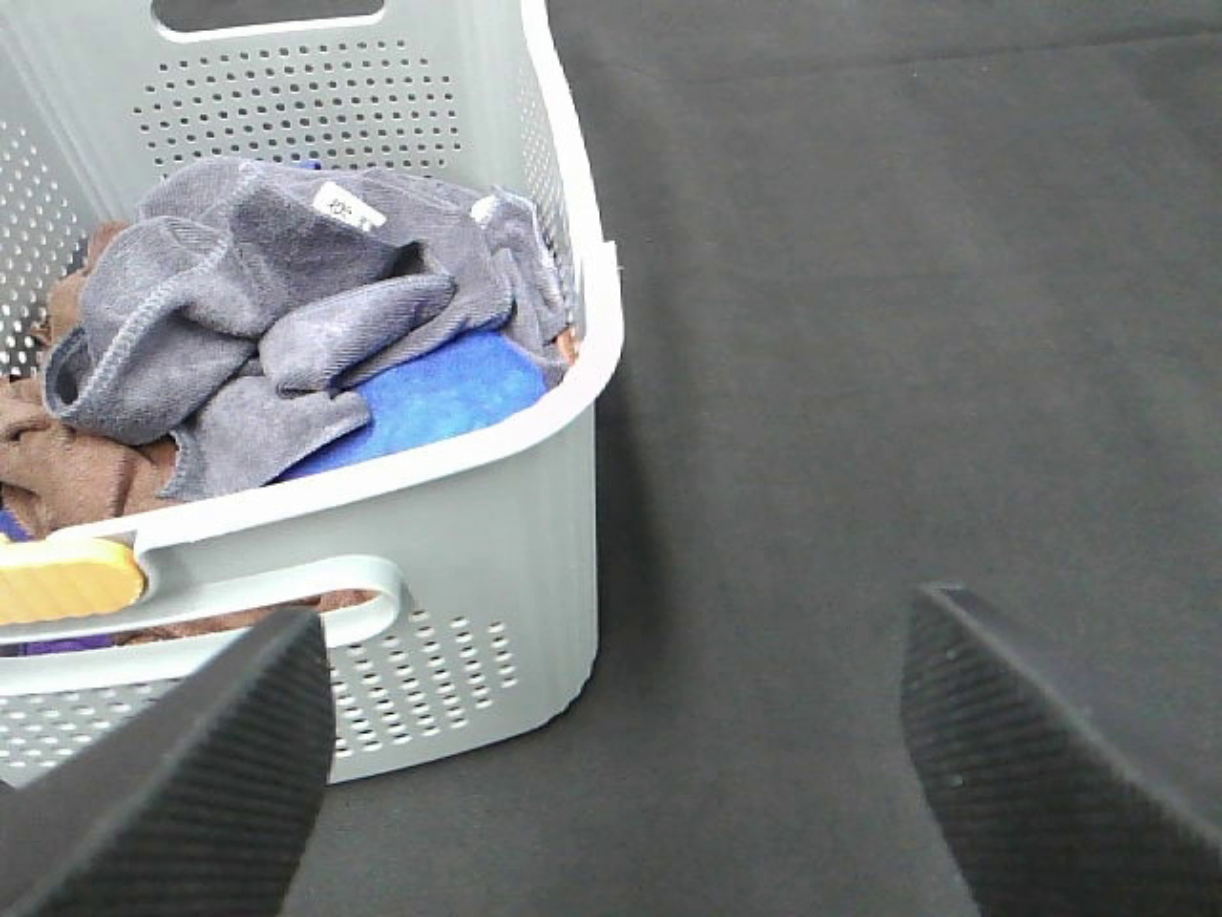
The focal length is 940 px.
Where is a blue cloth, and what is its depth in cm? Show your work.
Pixel: (449, 402)
Edges: (297, 464), (527, 357)
Apparent size = sqrt((527 - 297)^2 + (464 - 357)^2) = 254 px
True size ≈ 10.8 cm
Depth = focal length * true size / apparent size = 940 * 10.8 / 254 = 40.0 cm
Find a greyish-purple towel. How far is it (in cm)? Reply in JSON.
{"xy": [289, 316], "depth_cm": 40.4}
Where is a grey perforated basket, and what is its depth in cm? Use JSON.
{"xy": [518, 497], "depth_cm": 24.3}
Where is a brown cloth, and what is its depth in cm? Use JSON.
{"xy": [48, 449], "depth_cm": 37.3}
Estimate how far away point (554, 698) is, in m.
0.355
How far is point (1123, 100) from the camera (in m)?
0.661
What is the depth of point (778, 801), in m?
0.350
